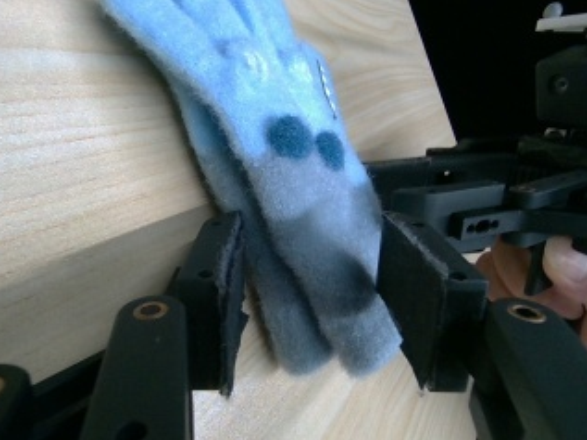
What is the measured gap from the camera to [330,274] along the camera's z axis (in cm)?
10.9

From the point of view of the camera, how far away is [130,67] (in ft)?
0.325

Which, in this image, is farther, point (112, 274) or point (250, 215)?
point (250, 215)

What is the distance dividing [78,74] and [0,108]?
20 millimetres

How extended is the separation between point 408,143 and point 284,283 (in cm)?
18.9

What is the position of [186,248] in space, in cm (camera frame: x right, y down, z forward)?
(-2.7, 0.7, 9.9)

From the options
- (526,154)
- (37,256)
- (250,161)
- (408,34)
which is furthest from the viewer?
(408,34)

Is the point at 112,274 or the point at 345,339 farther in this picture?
the point at 345,339

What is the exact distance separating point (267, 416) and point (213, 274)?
62mm

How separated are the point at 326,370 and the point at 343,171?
0.068 m

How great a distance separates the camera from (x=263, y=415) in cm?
10.8

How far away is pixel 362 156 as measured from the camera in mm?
203

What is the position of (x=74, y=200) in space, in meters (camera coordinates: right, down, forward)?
(-0.045, -0.004, 0.080)

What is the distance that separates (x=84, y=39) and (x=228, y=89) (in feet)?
0.114

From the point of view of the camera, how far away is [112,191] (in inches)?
3.44

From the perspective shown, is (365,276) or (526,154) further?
(526,154)

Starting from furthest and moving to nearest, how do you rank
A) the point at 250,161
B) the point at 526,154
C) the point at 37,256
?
the point at 526,154 > the point at 250,161 > the point at 37,256

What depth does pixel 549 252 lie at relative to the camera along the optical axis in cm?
16.3

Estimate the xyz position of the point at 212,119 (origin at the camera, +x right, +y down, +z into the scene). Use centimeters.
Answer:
(-2.1, -2.6, 10.2)

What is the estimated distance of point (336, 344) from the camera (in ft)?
0.370

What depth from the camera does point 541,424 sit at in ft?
0.155

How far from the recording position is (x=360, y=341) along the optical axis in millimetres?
112
